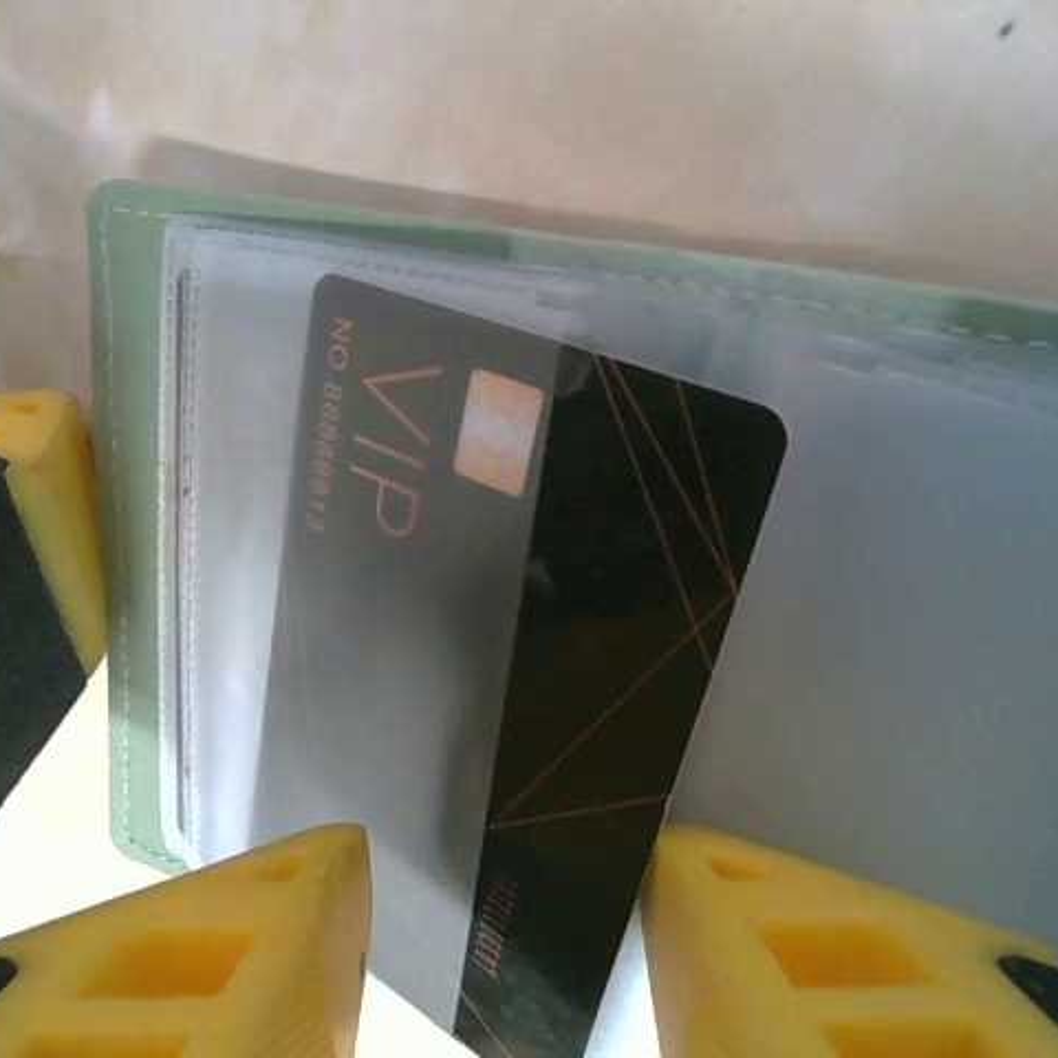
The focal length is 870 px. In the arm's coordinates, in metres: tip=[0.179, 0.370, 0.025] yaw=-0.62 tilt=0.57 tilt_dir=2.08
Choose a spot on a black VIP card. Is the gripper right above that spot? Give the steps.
Black VIP card: pixel (545, 664)
Spot straight below the gripper: (539, 831)
Offset right in the picture ~ 0.000 m
Offset up in the picture ~ 0.020 m
Picture right, in the arm's axes = (cos(yaw), sin(yaw)) = (cos(-0.62), sin(-0.62)) = (0.814, -0.581)
Picture up, in the arm's axes = (-sin(yaw), cos(yaw)) = (0.581, 0.814)
Move = offset right * picture right + offset up * picture up = 0.000 * (0.814, -0.581) + 0.020 * (0.581, 0.814) = (0.012, 0.016) m
Target = tip + move = (0.179, 0.370) + (0.012, 0.016) = (0.191, 0.386) m
Distance to move = sqrt(0.012**2 + 0.016**2) = 0.02000 m
Lined up (within 0.02 m)? 0.02000 >= 0.02, so no
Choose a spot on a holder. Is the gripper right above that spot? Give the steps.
Holder: pixel (128, 441)
Spot straight below the gripper: (539, 831)
Offset right in the picture ~ -0.064 m
Offset up in the picture ~ 0.042 m
Picture right, in the arm's axes = (cos(yaw), sin(yaw)) = (cos(-0.62), sin(-0.62)) = (0.814, -0.581)
Picture up, in the arm's axes = (-sin(yaw), cos(yaw)) = (0.581, 0.814)
Move = offset right * picture right + offset up * picture up = -0.064 * (0.814, -0.581) + 0.042 * (0.581, 0.814) = (-0.028, 0.071) m
Target = tip + move = (0.179, 0.370) + (-0.028, 0.071) = (0.151, 0.441) m
Distance to move = sqrt((-0.028)**2 + 0.071**2) = 0.076 m
Lined up (within 0.02 m)? 0.076 >= 0.02, so no
